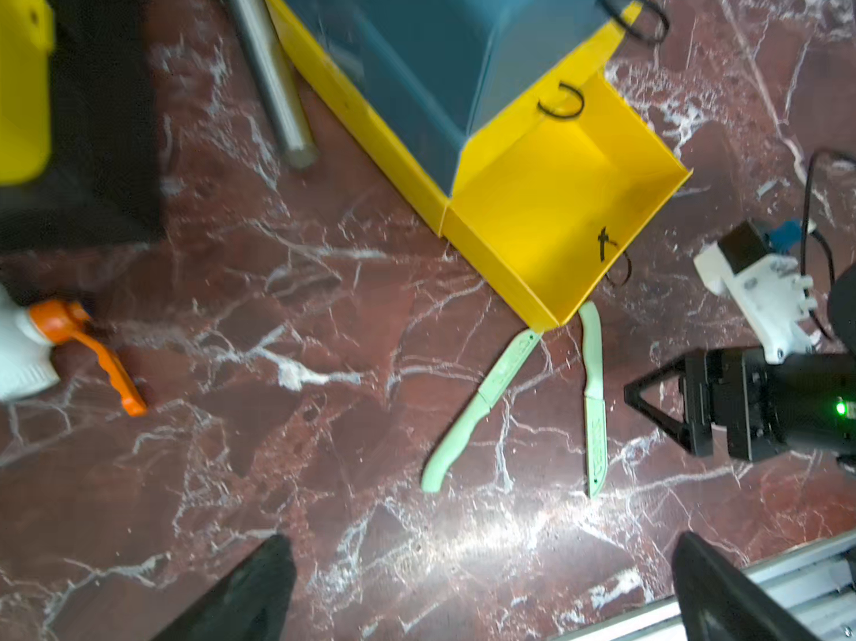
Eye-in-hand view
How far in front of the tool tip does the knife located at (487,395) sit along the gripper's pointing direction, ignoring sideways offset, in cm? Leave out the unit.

22.3

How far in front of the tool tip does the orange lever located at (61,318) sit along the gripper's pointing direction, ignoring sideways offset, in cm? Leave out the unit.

18.3

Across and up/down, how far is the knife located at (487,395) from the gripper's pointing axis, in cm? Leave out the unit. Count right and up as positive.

(0.7, -11.7)

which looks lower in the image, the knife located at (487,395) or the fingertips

the fingertips

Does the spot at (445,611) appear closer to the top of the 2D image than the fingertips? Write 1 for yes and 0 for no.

0

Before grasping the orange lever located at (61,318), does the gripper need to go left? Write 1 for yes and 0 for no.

1

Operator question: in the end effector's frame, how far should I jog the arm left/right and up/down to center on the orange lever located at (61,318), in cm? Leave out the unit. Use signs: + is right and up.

(-29.4, -2.7)

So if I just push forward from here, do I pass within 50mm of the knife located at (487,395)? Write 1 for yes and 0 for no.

0

